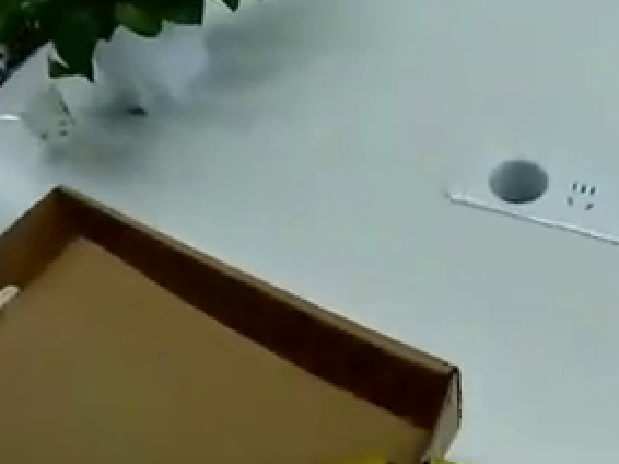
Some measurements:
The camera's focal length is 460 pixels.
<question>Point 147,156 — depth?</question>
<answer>49.0 centimetres.</answer>
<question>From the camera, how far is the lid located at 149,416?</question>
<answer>18.2 centimetres.</answer>
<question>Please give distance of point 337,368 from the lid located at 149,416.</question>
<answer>8.9 centimetres.</answer>
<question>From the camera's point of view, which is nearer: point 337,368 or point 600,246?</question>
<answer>Point 337,368.</answer>
